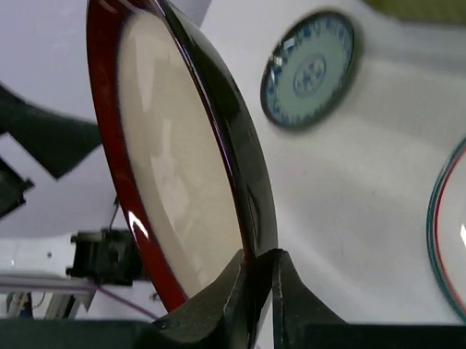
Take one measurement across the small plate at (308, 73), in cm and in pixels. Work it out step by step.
True span ~ 14.5 cm
Edge pixels: (284, 127), (334, 12)
Span in pixels = sqrt((334 - 284)**2 + (127 - 12)**2) = 125 px
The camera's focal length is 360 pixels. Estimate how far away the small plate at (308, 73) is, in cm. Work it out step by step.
Distance from the camera = focal length * true span / span in pixels = 360 * 14.5 / 125 = 41.8 cm
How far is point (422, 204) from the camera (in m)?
0.315
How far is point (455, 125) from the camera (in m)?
0.306
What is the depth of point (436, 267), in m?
0.276
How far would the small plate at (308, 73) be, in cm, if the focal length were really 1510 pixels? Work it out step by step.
Distance from the camera = focal length * true span / span in pixels = 1510 * 14.5 / 125 = 175.2 cm
